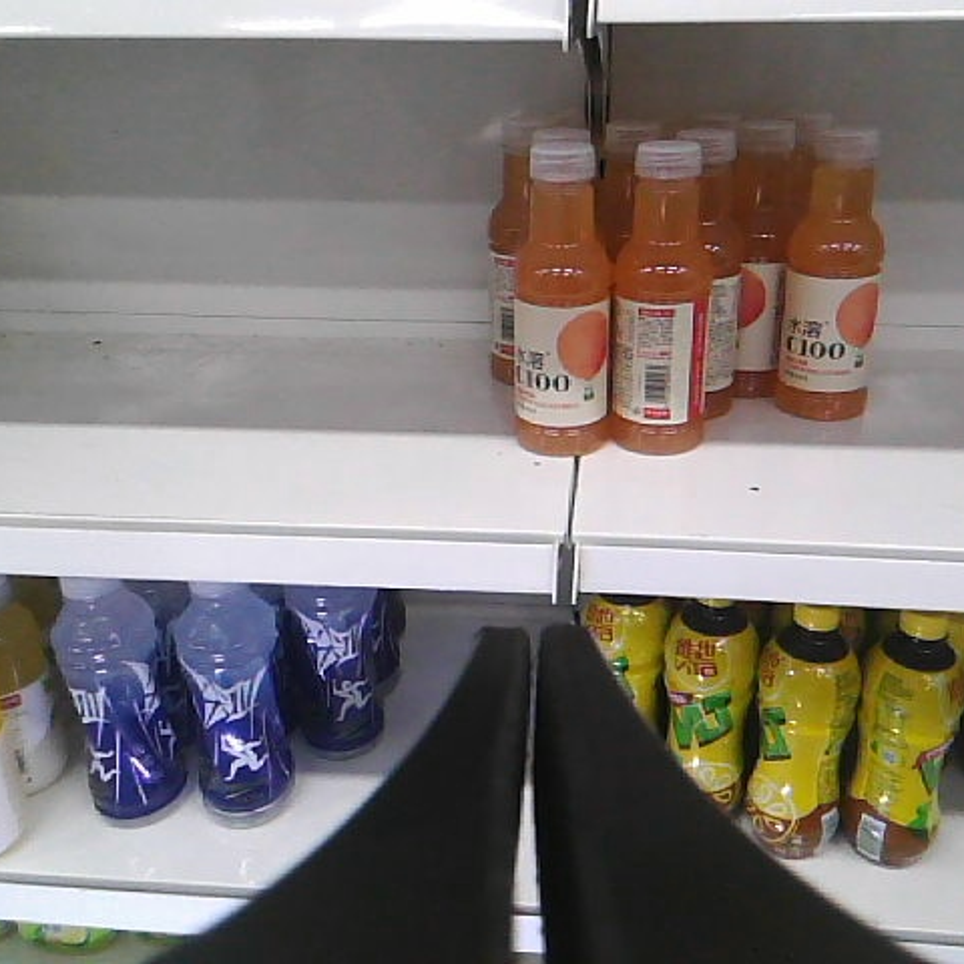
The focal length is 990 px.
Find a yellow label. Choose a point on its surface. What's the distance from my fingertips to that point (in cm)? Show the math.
Where the fingertips would meet: at (533, 698), depth ≈ 12.0 cm
Yellow label: at (806, 697), depth ≈ 66.7 cm
Ahead = object depth - fingertip depth = 66.7 - 12.0 = 54.7 cm
Right of the fingertips ≈ 18.3 cm
Down from the fingertips ≈ 13.6 cm
Distance = √(ahead² + right² + down²) = √(54.7² + 18.3² + 13.6²) = 59.3 cm
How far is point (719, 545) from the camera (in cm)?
56.0
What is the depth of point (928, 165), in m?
0.79
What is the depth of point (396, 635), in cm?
93.2
